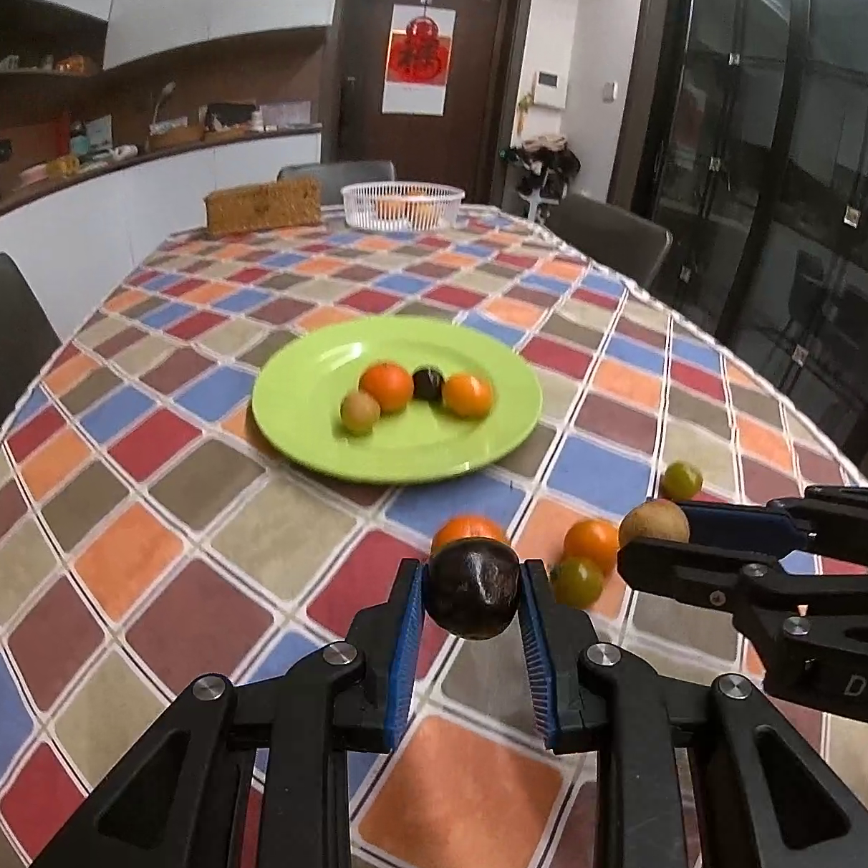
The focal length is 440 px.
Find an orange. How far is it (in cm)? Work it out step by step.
Location: (389, 382)
Endpoints: (370, 367), (407, 404)
Span in pixels = √((407 - 370)² + (404 - 367)²) = 52 px
Real span ≈ 3.8 cm
Depth = focal length × real span / span in pixels = 440 × 3.8 / 52 = 32.2 cm
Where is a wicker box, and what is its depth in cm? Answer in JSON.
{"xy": [278, 204], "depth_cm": 74.1}
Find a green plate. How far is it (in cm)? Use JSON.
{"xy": [302, 385], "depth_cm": 32.5}
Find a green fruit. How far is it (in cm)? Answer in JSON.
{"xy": [576, 579], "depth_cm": 20.6}
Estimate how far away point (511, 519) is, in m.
0.26
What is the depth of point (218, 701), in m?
0.06
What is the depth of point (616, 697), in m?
0.07
